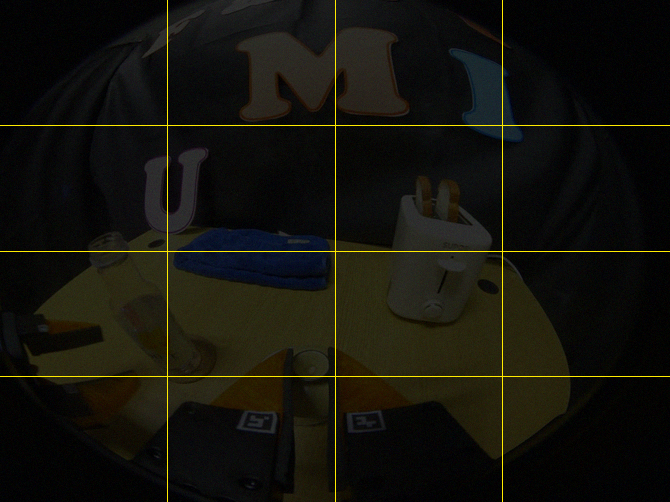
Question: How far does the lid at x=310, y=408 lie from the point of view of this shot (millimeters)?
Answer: Around 99 mm.

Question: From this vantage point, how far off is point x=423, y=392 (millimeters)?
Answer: Point x=423, y=392 sits about 203 mm away.

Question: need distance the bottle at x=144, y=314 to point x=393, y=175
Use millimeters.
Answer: Best guess: 523 mm.

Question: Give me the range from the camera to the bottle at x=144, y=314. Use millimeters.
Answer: Depth: 140 mm.

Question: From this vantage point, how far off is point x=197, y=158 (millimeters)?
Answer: I'd say 496 mm.

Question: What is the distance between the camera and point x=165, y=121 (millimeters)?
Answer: Estimated at 407 mm.

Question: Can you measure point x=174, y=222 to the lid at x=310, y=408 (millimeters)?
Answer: ~673 mm

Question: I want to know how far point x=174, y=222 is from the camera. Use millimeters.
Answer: That's 541 mm.

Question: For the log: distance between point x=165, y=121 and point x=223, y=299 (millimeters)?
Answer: Roughly 618 mm.

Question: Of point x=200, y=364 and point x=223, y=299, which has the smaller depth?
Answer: Point x=200, y=364 is closest.

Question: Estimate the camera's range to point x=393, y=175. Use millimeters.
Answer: It's 474 mm away.

